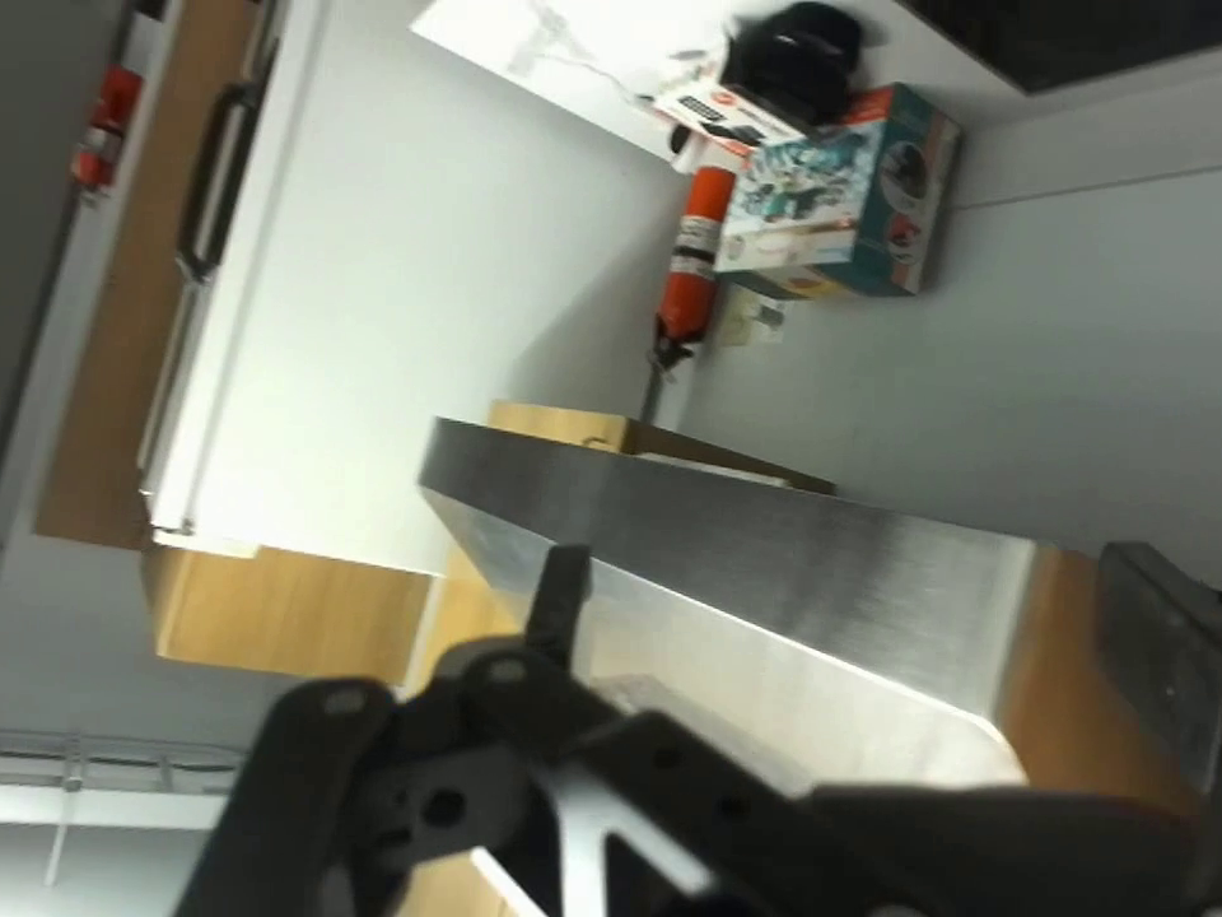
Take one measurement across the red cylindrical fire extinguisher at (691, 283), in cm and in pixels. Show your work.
Real size ~ 36.2 cm
Edge pixels: (671, 366), (720, 167)
Apparent size = sqrt((720 - 671)**2 + (366 - 167)**2) = 205 px
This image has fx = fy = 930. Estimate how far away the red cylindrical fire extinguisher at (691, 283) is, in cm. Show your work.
Distance from the camera = focal length * real size / apparent size = 930 * 36.2 / 205 = 164.2 cm
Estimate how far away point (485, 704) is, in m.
0.109
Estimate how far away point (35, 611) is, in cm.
289.4
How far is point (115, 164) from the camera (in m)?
3.278
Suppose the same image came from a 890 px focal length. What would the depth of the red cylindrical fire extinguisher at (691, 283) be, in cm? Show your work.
Distance from the camera = focal length * real size / apparent size = 890 * 36.2 / 205 = 157.2 cm
